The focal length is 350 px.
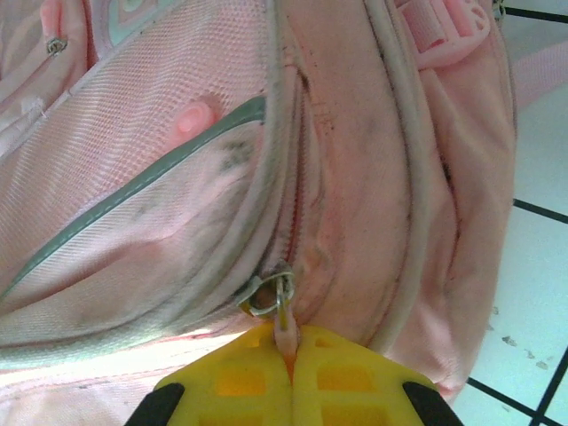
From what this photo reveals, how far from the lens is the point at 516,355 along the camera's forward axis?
0.18 m

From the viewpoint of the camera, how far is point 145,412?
0.06 meters

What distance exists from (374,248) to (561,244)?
0.14 metres

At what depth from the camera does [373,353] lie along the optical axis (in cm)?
7.3

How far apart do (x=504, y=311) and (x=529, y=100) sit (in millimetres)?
115

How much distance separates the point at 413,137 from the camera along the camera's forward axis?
0.372 feet

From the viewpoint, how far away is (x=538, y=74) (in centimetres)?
18.9

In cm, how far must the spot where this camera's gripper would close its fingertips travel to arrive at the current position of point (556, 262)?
16.6

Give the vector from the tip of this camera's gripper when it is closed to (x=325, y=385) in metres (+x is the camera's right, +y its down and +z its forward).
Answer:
(0.006, 0.000, -0.023)

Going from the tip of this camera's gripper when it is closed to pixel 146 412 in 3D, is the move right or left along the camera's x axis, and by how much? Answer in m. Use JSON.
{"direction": "left", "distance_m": 0.024}

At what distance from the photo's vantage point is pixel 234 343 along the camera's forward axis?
3.14 inches

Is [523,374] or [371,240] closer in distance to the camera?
[371,240]

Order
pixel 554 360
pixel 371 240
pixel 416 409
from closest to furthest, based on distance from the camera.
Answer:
1. pixel 416 409
2. pixel 371 240
3. pixel 554 360

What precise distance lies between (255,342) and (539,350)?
178 millimetres

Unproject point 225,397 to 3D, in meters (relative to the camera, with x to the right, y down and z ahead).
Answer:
(-0.010, 0.031, 0.060)

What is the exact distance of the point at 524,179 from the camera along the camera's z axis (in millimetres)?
188

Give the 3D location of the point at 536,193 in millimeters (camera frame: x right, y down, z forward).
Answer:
(136, -13, 186)

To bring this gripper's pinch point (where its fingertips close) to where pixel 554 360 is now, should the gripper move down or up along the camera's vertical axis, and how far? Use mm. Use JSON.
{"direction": "down", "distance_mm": 40}

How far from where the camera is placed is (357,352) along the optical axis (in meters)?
0.07

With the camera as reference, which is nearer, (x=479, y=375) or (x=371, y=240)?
(x=371, y=240)

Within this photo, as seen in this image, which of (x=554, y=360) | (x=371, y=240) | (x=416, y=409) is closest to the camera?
(x=416, y=409)

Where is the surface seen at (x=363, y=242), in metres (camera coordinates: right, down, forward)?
(0.025, 0.008, 0.111)

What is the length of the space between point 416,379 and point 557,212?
171 millimetres

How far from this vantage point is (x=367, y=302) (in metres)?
0.11

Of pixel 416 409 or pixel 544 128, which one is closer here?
pixel 416 409

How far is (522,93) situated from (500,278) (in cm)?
10.2
